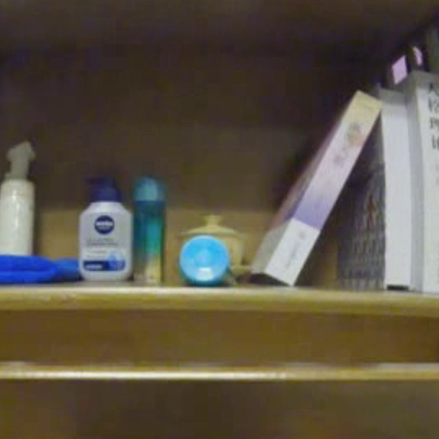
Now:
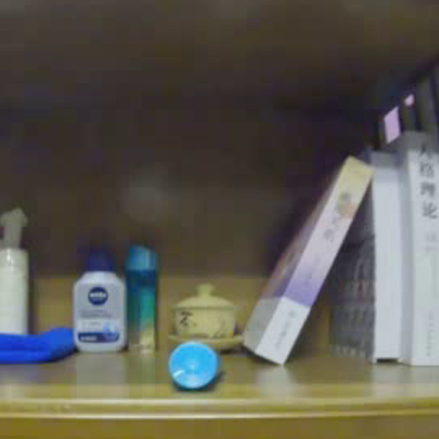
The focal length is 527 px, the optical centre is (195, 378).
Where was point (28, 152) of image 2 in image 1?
[37, 92]
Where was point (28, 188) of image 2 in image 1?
[37, 126]
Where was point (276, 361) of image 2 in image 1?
[285, 281]
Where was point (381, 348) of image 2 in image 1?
[391, 275]
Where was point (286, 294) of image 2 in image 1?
[295, 217]
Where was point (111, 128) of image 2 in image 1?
[121, 69]
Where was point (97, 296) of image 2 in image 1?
[103, 225]
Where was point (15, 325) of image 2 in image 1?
[20, 250]
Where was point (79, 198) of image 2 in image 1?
[87, 135]
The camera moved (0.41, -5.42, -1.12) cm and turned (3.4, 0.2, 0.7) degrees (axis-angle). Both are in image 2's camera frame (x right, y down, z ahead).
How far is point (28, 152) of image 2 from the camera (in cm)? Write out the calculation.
Same point in image 1: (37, 92)
Lens distortion: too large to triangulate
Depth ≈ 60.7 cm
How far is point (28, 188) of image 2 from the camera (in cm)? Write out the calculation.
Same point in image 1: (37, 126)
Lens distortion: too large to triangulate
Depth ≈ 61.5 cm
